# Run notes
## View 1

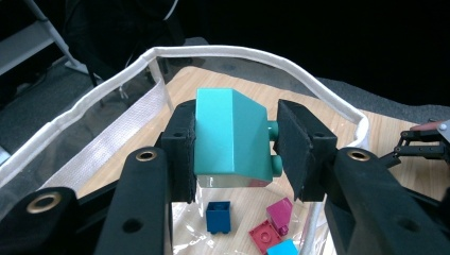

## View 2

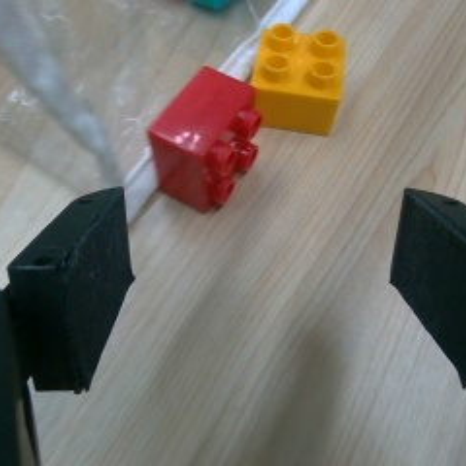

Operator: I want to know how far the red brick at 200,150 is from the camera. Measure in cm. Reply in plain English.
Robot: 11.8 centimeters or so.
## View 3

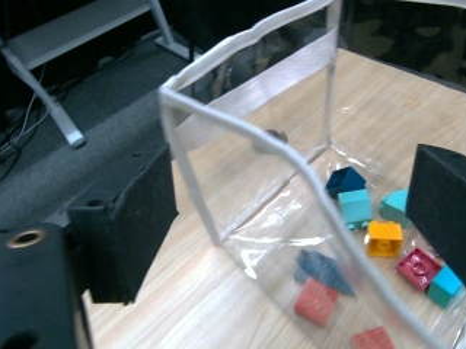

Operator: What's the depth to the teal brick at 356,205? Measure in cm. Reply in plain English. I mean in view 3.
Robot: 33.5 centimeters from the camera.
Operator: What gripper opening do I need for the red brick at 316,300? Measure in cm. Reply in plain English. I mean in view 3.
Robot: About 3.1 centimeters.
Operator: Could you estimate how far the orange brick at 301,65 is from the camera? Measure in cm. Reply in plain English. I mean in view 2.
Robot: About 15.1 centimeters from the camera.
